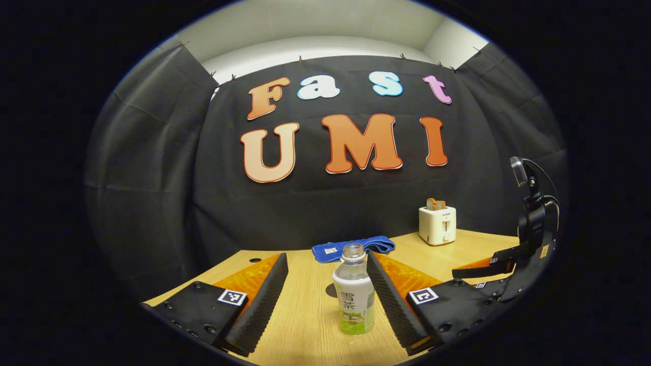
[request] How far is pixel <400, 135> from where the picture was taken? Round it. Spell it out.
[reply] Sixty-seven centimetres.
[request] nearer the camera? pixel <253, 182> or the dark round coaster located at <330, 290>
[reply] The dark round coaster located at <330, 290>.
[request] What's the camera depth reading for pixel <410, 223>? Round it. Spell it out.
[reply] Sixty-eight centimetres.
